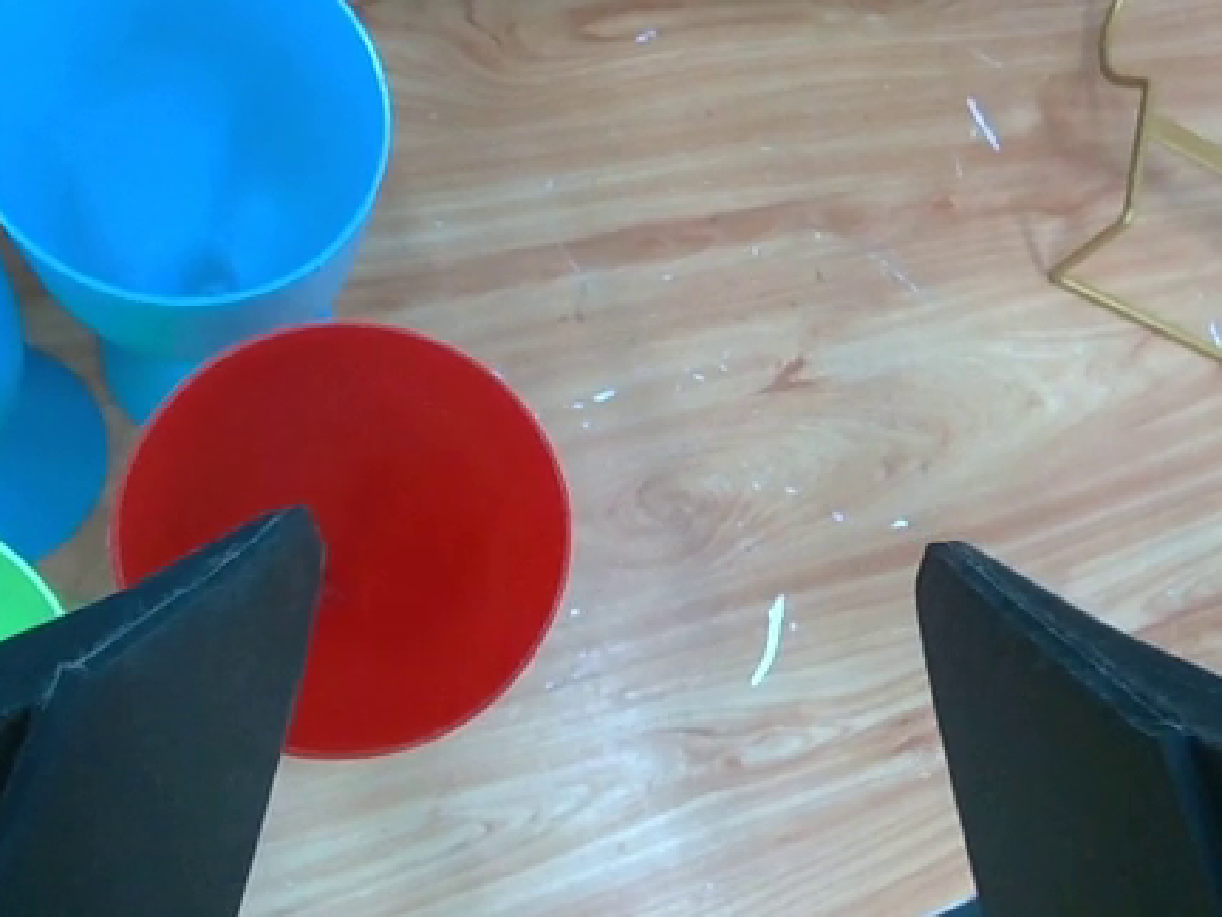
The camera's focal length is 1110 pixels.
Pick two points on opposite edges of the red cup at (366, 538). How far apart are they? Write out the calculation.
Real span: about 8.2 cm
Edges: (200, 372), (510, 682)
Span in pixels = sqrt((510 - 200)^2 + (682 - 372)^2) = 438 px
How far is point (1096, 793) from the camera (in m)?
0.094
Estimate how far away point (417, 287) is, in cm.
39.3
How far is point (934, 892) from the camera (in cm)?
39.5
